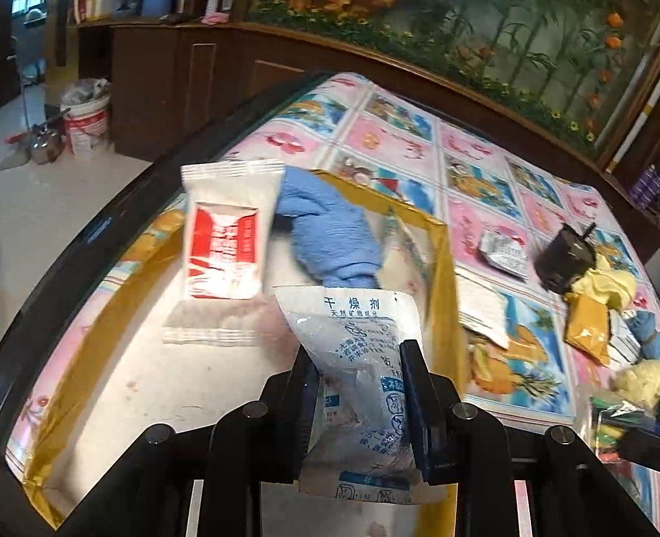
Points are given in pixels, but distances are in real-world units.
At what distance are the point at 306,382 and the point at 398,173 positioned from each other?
0.35 m

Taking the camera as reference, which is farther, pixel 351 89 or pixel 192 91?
pixel 192 91

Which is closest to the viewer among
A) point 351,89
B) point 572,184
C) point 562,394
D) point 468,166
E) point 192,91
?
point 562,394

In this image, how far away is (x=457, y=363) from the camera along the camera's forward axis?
0.18 meters

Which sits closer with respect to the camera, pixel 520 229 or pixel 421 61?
pixel 520 229

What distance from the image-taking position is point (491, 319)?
0.26 m

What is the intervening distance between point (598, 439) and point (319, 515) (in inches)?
9.59

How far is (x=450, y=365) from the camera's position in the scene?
18.0 centimetres

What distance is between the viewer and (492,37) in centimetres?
99.1

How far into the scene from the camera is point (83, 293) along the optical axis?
185 millimetres

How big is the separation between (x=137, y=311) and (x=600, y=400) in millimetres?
383

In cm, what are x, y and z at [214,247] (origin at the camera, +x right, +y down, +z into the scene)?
(-6.8, -1.2, 18.6)

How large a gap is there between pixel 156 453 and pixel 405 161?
43.7cm

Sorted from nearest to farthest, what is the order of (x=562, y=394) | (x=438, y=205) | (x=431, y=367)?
1. (x=431, y=367)
2. (x=562, y=394)
3. (x=438, y=205)

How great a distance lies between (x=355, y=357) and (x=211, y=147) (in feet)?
1.03

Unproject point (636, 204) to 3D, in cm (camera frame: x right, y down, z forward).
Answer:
(146.3, -31.6, 105.4)

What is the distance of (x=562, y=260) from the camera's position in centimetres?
30.0

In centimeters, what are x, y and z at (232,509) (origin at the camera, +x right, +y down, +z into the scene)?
(-2.0, 4.7, 5.0)

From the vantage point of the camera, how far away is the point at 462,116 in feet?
3.86

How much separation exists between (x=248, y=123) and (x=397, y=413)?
0.39 metres

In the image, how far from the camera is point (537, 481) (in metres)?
0.06

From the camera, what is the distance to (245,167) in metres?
0.22

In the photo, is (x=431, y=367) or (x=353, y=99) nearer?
(x=431, y=367)
